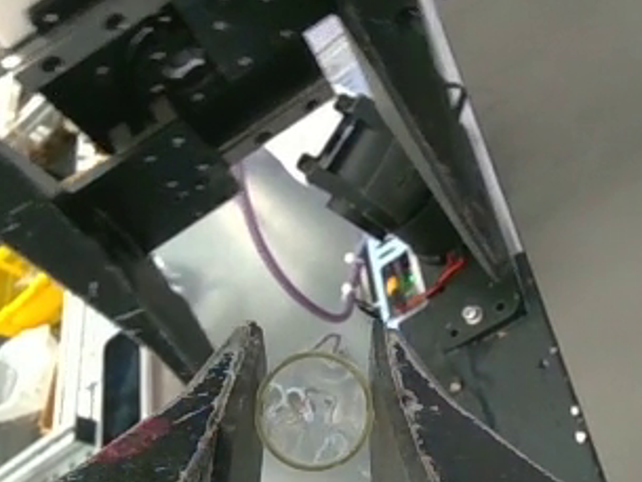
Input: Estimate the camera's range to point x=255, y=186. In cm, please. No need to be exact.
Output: 87 cm or so.
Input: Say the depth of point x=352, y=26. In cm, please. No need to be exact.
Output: Approximately 22 cm.
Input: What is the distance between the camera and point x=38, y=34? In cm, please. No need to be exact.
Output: Its depth is about 21 cm.
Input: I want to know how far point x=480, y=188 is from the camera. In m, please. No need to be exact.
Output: I'd say 0.24 m.
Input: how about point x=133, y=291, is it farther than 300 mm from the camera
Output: No.
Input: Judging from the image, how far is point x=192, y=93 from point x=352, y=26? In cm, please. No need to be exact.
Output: ~6 cm
